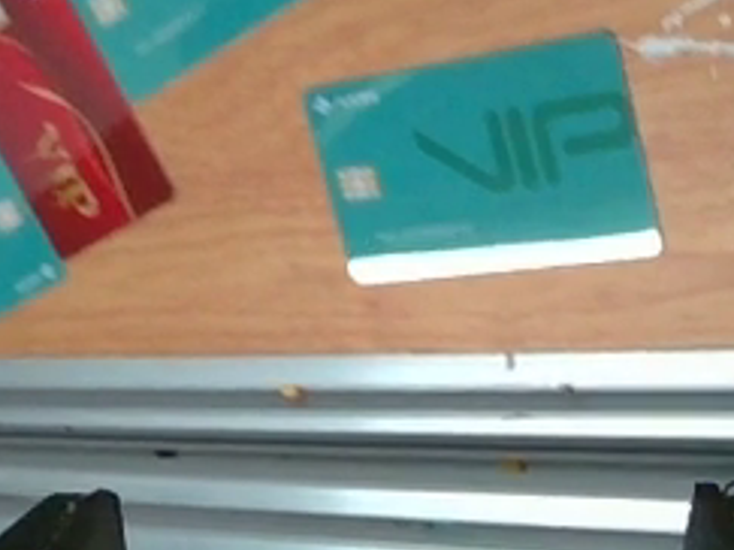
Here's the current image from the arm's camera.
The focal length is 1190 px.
The aluminium rail @ [496, 448] lies, in relation to the red VIP card @ [49, 134], on the right side of it in the image.
Vertical direction of the teal VIP card @ [496, 158] from the aluminium rail @ [496, 448] in the frame: up
The answer for where the red VIP card @ [49, 134] is vertically in the image relative to the aluminium rail @ [496, 448] is up.
The teal VIP card @ [496, 158] sits, compared with the red VIP card @ [49, 134], to the right in the photo.
